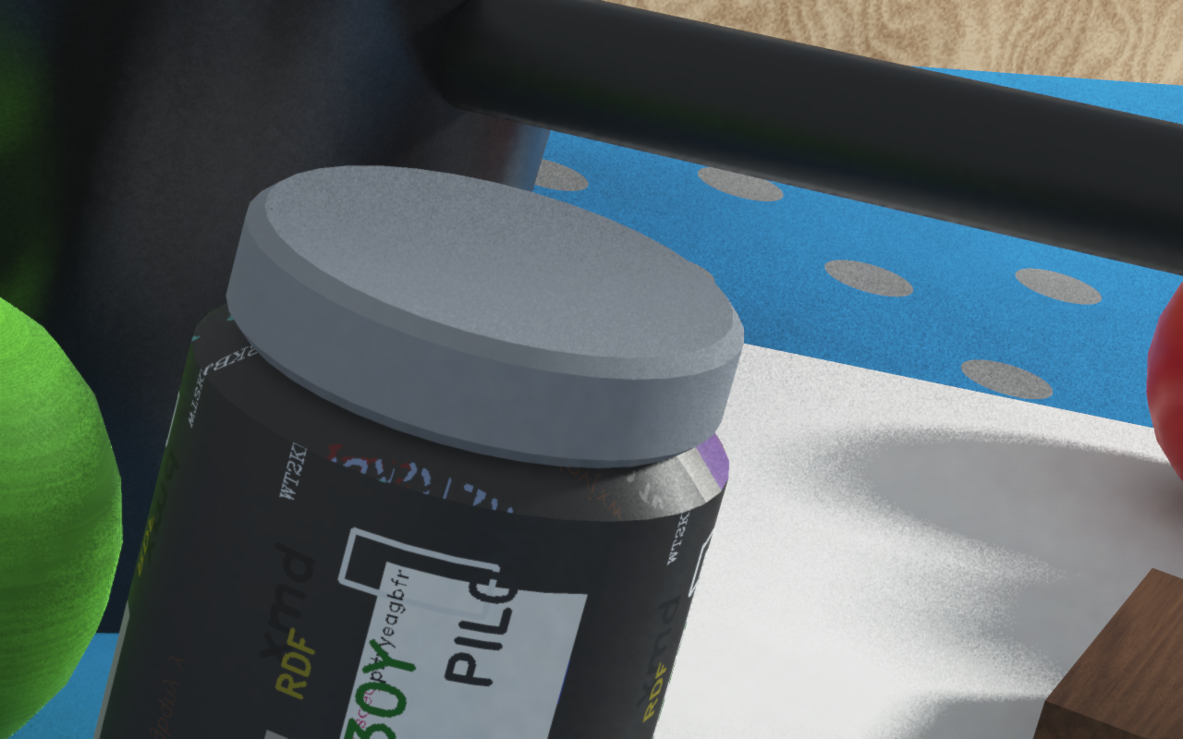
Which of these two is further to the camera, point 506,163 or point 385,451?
point 506,163

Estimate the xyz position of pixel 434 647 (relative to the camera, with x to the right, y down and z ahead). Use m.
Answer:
(-0.019, 0.034, 0.644)

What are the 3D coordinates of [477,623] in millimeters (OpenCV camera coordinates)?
(-14, 31, 644)

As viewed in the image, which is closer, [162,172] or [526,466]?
[526,466]

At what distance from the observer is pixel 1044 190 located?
0.776 m

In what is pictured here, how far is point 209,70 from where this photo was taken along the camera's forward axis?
31.88 inches

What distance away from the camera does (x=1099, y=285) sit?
116.5 cm

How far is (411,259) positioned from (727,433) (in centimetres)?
36.1

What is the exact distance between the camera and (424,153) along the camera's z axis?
2.769ft

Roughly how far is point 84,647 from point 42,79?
3.71 inches

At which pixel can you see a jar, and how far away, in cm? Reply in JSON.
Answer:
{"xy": [430, 474], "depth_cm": 63.9}

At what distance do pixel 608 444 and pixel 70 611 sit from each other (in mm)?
135

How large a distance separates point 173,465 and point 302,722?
0.127 ft

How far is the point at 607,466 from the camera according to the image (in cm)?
64.7

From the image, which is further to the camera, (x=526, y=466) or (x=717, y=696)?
(x=717, y=696)

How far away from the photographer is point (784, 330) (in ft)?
3.542

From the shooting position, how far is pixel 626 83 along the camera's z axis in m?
0.816

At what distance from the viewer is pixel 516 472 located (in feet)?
2.104
